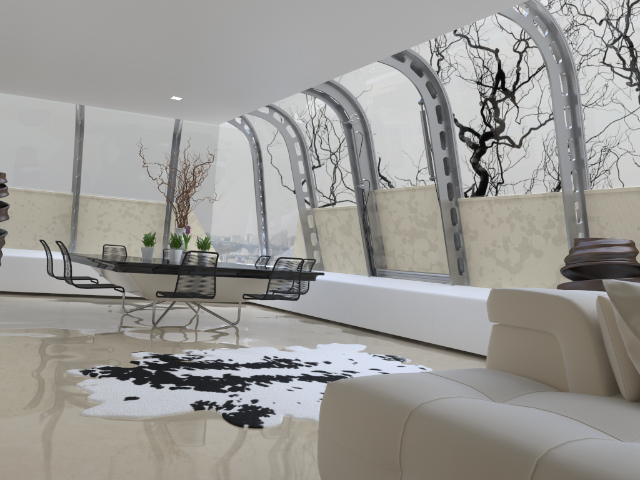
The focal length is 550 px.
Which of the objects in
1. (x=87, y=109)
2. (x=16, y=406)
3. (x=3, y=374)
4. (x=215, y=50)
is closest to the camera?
(x=16, y=406)

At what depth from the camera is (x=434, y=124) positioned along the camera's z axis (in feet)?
20.6

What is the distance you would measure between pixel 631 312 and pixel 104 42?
17.2ft

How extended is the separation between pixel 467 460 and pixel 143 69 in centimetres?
583

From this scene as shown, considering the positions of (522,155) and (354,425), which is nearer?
(354,425)

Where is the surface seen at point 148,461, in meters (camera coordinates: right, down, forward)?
(-0.74, 0.95, 2.38)

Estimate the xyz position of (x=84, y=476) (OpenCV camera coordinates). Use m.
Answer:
(-0.93, 0.93, 2.18)

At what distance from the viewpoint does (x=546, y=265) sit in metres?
5.65

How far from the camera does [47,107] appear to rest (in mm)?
8846

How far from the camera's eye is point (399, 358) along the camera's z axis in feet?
17.7

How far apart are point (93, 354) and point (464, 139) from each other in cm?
441

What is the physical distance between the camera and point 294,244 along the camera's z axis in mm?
9747

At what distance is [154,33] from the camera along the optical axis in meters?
5.15

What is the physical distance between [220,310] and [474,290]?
13.8 ft

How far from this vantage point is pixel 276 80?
6266 mm

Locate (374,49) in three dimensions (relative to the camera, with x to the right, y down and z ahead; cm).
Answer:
(50, -177, 515)

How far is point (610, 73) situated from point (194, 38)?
375cm

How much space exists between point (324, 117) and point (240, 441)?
6.14 metres

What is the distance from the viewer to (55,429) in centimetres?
270

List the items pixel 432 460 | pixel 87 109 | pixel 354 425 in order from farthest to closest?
pixel 87 109
pixel 354 425
pixel 432 460

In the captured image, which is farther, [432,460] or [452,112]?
[452,112]

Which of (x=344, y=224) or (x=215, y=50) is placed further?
(x=344, y=224)

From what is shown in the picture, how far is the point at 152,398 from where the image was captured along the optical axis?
3336mm
